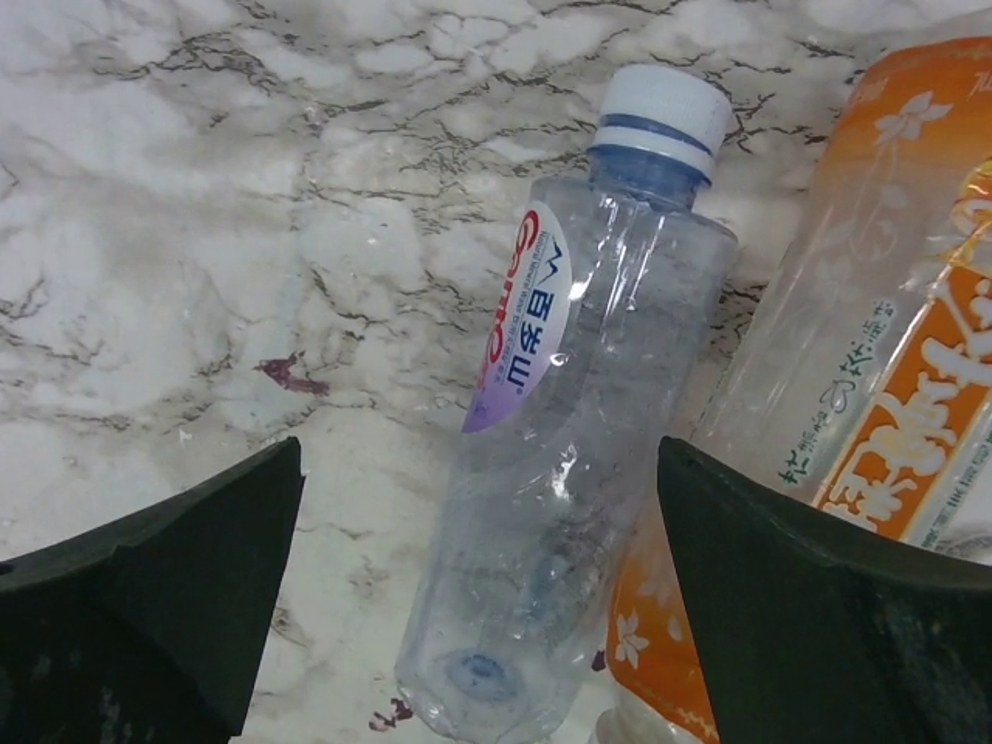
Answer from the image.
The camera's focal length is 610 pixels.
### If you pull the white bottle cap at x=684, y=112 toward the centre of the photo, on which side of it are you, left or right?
left

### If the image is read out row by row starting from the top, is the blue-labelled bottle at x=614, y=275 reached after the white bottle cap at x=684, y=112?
yes

